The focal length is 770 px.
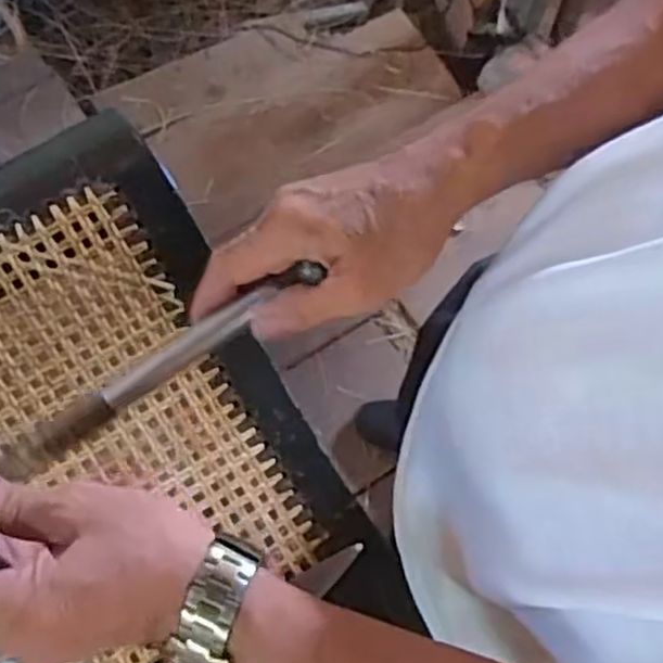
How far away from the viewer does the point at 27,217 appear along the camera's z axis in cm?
48.4

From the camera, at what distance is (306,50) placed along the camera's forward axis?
167.7 cm

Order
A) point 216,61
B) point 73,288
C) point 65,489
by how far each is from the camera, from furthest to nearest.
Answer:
point 216,61, point 73,288, point 65,489

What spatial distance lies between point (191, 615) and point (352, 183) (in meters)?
0.217

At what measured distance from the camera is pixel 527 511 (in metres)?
0.342

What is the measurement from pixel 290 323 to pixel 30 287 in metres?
0.188

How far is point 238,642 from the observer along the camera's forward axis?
329mm

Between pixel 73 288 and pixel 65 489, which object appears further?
pixel 73 288

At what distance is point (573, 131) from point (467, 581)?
0.233m

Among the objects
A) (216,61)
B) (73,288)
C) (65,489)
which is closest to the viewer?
(65,489)

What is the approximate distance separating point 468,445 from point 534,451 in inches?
2.37

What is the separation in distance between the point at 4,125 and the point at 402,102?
33.02 inches

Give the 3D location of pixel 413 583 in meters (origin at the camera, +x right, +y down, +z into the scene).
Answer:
(0.050, 0.159, 0.492)

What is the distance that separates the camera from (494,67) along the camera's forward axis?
5.072 feet

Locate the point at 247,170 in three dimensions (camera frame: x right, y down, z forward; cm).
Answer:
(-17.4, -32.5, 154.2)

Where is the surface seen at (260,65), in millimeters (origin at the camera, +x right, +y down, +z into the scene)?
(-158, -575, 1649)

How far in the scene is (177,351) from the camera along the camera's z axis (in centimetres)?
42.2

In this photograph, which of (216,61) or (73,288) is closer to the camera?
(73,288)

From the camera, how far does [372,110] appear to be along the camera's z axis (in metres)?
1.621

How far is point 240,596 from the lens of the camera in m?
0.330

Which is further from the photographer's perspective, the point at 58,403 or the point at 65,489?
the point at 58,403

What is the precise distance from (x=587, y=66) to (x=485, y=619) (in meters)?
0.277

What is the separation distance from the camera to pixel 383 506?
1.317 m
